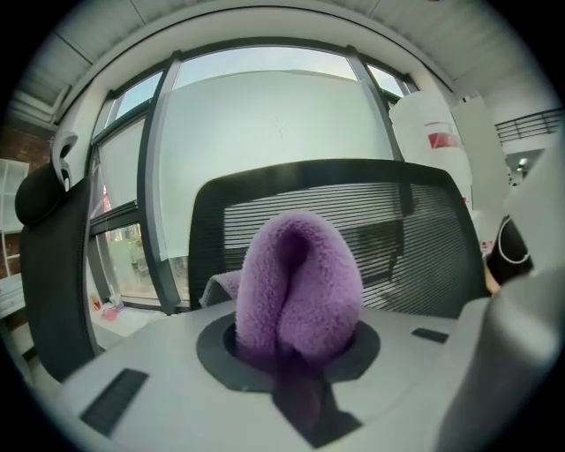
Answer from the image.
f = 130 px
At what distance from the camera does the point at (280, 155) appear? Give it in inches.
Roughly 29.0 in from the viewpoint.
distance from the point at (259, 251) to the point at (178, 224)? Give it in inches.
35.2 in
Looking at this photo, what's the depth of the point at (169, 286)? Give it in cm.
The depth is 66.2 cm.
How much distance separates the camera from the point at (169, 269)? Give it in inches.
Its depth is about 26.8 in.
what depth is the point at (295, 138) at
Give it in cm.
Depth: 73.5 cm.
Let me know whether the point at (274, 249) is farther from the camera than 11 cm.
no
